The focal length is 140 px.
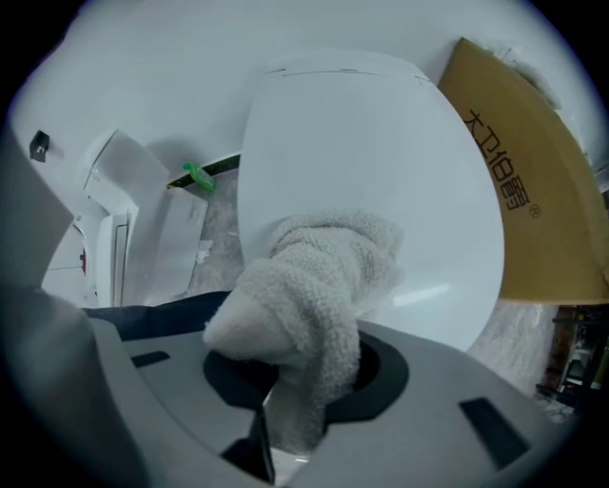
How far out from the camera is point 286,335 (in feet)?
0.212

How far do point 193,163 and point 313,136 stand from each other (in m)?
0.860

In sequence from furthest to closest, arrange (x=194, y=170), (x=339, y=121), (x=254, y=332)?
(x=194, y=170), (x=339, y=121), (x=254, y=332)

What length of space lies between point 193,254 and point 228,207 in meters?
0.318

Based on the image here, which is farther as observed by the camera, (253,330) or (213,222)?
(213,222)

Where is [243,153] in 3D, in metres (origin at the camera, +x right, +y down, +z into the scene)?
(-0.083, -0.118, 0.161)

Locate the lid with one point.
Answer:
(382, 162)

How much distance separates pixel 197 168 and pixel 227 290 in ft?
2.108

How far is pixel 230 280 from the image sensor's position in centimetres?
61.6

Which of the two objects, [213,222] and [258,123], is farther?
[213,222]

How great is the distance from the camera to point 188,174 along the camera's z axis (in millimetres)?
695

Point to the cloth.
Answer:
(318, 305)

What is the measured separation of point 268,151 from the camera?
0.158 m

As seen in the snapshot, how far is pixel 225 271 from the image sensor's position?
629 millimetres

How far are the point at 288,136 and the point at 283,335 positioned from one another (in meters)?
0.206

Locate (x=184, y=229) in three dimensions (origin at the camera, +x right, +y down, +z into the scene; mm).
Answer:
(-615, -78, 591)

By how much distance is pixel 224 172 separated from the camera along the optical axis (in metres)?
0.733

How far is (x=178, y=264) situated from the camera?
57.6 cm

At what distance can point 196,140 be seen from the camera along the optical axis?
0.498 meters
